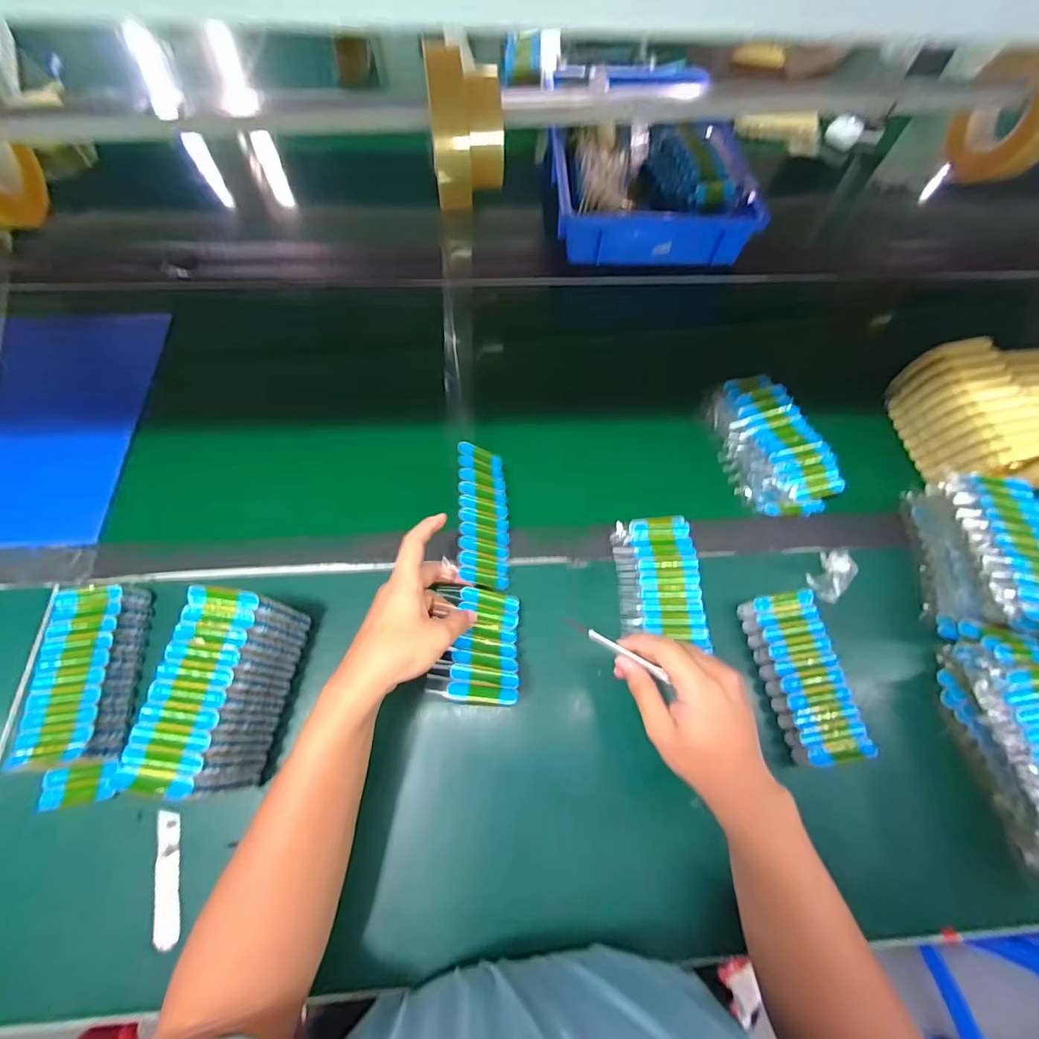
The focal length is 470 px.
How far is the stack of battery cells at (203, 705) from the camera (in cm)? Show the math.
Edges: (250, 592), (181, 799)
Physical size ≈ 19.0 cm
Size in the image = sqrt((250 - 181)^2 + (799 - 592)^2) = 218 px
Depth = focal length * physical size / size in the image = 470 * 19.0 / 218 = 41.0 cm
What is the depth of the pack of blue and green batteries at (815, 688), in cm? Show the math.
Edges: (771, 594), (839, 763)
Physical size ≈ 18.0 cm
Size in the image = sqrt((839 - 771)^2 + (763 - 594)^2) = 182 px
Depth = focal length * physical size / size in the image = 470 * 18.0 / 182 = 46.5 cm
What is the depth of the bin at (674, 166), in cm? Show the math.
Edges: (547, 213), (769, 213)
Physical size ≈ 36.3 cm
Size in the image = 769 - 547 = 222 px
Depth = focal length * physical size / size in the image = 470 * 36.3 / 222 = 76.9 cm
